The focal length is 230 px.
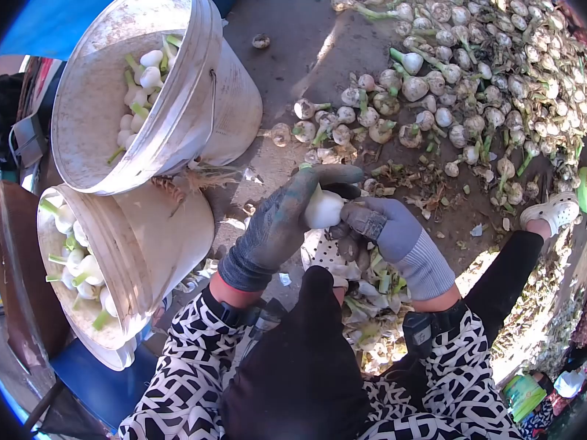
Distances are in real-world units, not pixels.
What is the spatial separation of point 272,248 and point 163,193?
0.31 metres

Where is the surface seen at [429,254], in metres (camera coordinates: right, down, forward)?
(0.149, 0.039, 0.215)

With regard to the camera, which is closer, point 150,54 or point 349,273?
point 150,54

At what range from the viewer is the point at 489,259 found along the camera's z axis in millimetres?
512

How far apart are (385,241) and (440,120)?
0.41m

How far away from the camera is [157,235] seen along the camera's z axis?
32.6cm

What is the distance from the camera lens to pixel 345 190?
0.26 metres

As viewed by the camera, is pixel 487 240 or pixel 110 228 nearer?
pixel 110 228

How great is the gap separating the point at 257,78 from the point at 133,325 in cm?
58.2

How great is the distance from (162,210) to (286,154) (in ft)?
0.98

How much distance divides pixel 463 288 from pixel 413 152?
0.46 metres

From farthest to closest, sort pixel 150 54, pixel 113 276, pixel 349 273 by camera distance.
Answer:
1. pixel 349 273
2. pixel 150 54
3. pixel 113 276

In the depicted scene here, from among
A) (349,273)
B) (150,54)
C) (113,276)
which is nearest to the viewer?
(113,276)

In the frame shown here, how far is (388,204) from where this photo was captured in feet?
0.78

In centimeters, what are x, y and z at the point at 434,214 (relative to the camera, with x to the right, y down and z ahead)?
(36.2, -1.2, 50.2)

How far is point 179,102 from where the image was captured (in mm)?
176

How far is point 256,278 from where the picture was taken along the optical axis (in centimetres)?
25.7

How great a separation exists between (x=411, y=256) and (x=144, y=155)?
30.0 centimetres

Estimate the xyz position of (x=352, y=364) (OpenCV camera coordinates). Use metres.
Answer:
(0.068, 0.171, 0.222)

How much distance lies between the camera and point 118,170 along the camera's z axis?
17.4 centimetres

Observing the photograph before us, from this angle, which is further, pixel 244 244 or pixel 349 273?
pixel 349 273

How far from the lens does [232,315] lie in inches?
10.34

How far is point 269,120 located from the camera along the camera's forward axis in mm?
498
